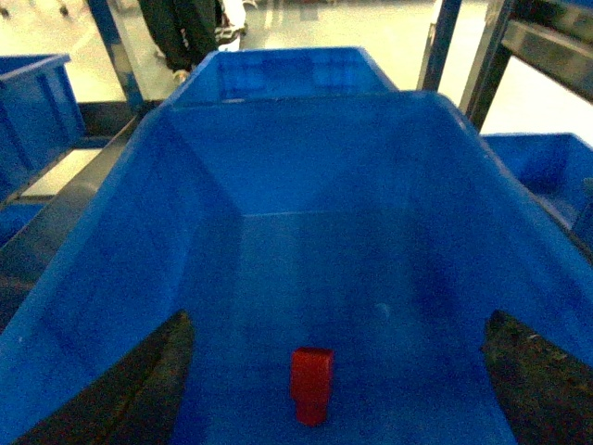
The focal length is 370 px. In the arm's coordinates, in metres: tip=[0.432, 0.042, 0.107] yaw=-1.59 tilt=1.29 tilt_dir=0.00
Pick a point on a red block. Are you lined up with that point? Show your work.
Red block: pixel (312, 384)
Where the gripper would land if lowered straight down: below the image
Error right in the image: about -0.009 m
Error up in the image: about 0.058 m
Image right, in the arm's axes = (cos(yaw), sin(yaw)) = (cos(-1.59), sin(-1.59)) = (-0.019, -1.000)
Image up, in the arm's axes = (-sin(yaw), cos(yaw)) = (1.000, -0.019)
Move = error right * image right + error up * image up = -0.009 * (-0.019, -1.000) + 0.058 * (1.000, -0.019) = (0.058, 0.008) m
Goal = tip + move = (0.432, 0.042) + (0.058, 0.008) = (0.490, 0.050) m
Length of the move = sqrt(0.058^2 + 0.008^2) = 0.059 m
Lined up (within 0.02 m)? 0.059 >= 0.02, so no
